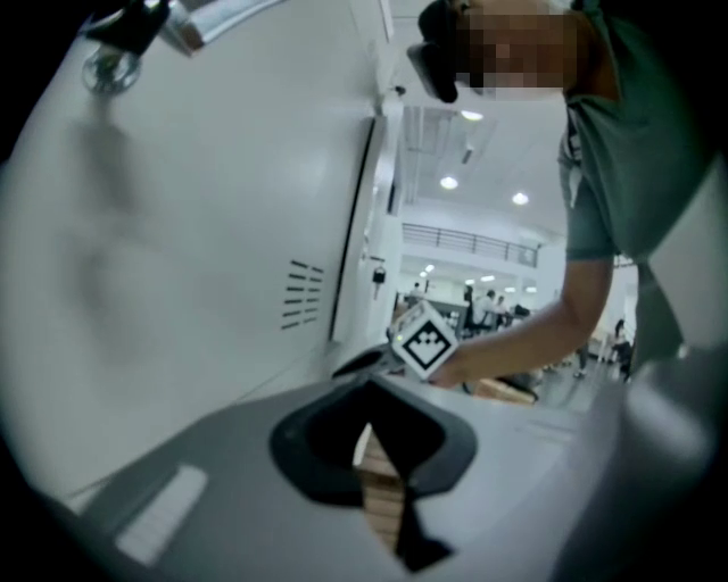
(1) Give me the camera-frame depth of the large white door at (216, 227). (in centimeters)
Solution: 6.8 cm
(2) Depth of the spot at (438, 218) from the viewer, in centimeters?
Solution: 583.3 cm
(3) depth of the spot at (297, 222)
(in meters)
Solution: 0.132 m
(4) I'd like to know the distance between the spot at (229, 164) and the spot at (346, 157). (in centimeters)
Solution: 16.9 cm
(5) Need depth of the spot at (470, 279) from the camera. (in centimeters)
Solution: 579.8 cm
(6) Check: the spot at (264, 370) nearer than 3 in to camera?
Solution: nope
